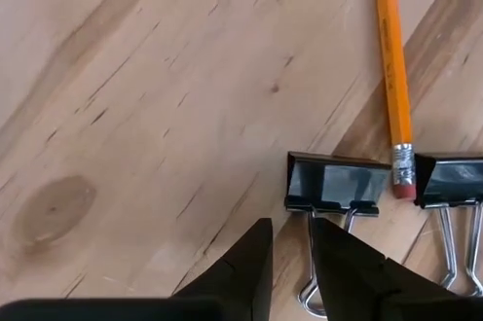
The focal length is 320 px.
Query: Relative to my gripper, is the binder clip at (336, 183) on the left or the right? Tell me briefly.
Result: Looks like right.
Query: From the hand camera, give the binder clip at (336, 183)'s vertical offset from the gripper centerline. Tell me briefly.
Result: Around 0.017 metres up, I think.
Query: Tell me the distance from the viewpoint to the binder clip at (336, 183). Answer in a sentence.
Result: The depth is 0.103 metres.
